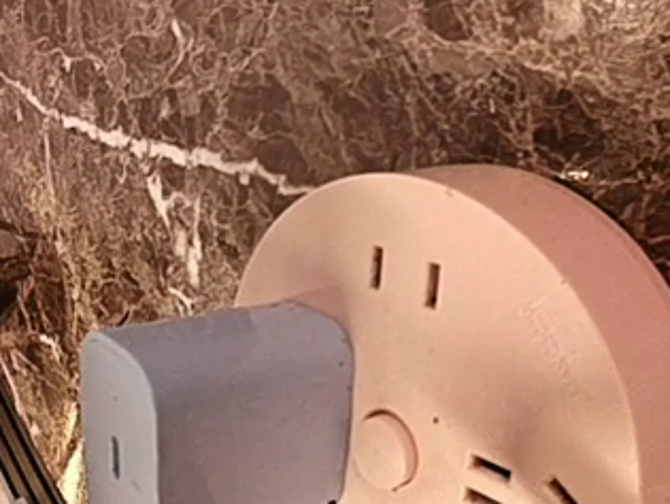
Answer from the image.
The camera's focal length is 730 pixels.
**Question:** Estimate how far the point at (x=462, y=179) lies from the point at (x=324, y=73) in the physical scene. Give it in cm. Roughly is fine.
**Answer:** 7cm

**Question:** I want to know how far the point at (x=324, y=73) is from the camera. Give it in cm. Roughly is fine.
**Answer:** 17cm

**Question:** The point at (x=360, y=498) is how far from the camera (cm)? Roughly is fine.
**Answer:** 14cm

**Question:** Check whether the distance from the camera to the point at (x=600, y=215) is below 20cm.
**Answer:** Yes

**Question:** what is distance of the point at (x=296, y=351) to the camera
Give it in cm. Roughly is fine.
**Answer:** 13cm

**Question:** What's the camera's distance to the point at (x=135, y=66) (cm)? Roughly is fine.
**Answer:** 24cm

